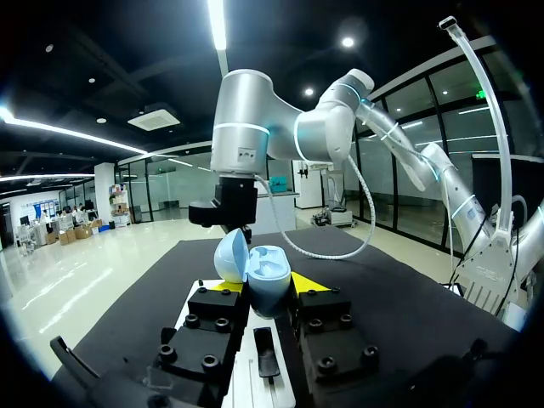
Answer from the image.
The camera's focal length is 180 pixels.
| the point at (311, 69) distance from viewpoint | 2.07 m |
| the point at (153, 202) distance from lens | 4.58 m |
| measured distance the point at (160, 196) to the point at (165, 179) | 0.53 m |
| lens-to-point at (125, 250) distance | 2.27 m |
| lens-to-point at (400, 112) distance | 1.96 m |
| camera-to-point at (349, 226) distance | 3.10 m |
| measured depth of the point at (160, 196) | 4.61 m |
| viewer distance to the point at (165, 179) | 4.62 m |
